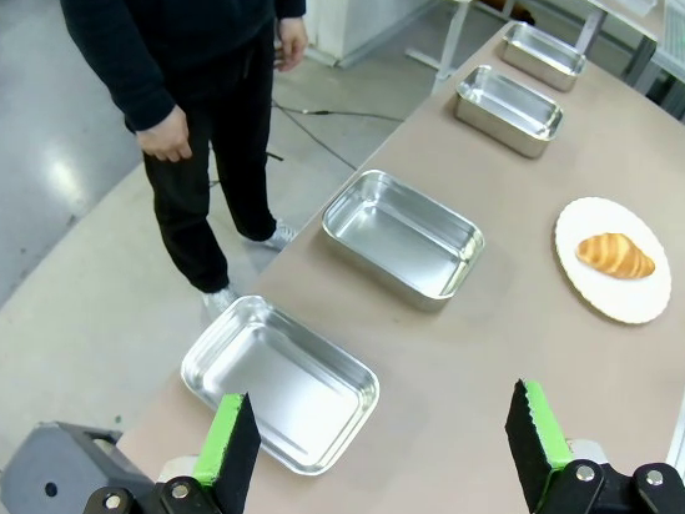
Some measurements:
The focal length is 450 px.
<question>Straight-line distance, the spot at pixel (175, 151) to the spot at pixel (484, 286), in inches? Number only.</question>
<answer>22.1</answer>
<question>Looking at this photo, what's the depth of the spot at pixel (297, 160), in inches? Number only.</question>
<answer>72.9</answer>
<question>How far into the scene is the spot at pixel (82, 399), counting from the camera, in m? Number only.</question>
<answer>1.293</answer>
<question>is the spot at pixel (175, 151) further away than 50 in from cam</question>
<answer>No</answer>
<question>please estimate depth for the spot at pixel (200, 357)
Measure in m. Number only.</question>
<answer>0.449</answer>
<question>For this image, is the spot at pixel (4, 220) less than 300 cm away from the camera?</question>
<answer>Yes</answer>
